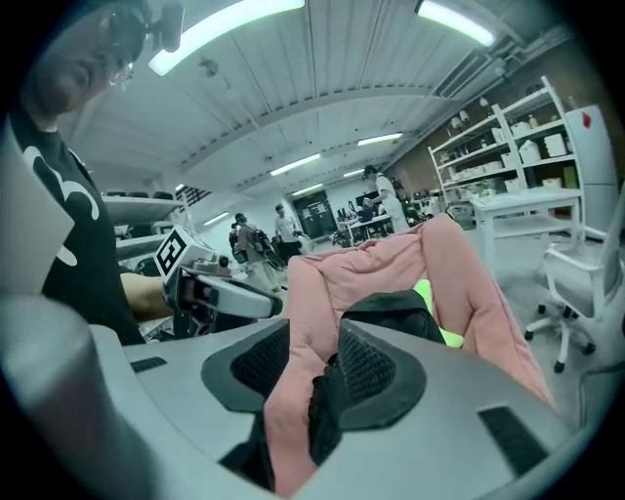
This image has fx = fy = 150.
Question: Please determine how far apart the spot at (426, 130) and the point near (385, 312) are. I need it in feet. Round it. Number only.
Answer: 18

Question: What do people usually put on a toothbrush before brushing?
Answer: Toothpaste

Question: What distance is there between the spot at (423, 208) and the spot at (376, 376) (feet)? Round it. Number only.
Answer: 16

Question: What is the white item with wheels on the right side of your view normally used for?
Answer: It is an office chair, normally used for sitting on, often at a desk.

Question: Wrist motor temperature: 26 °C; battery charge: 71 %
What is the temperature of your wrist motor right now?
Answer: My wrist motor is at 26 °C.

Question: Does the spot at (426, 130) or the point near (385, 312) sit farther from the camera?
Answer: spot at (426, 130)

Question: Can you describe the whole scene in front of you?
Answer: I'm in a large indoor workspace with a ribbed ceiling and long bright lights. Just beyond my gripper is a pink padded seat with dark and bright green items on it, and a person in a dark top stands close by on the left. Further back there are several people, along with shelves, tables and a white wheeled chair.

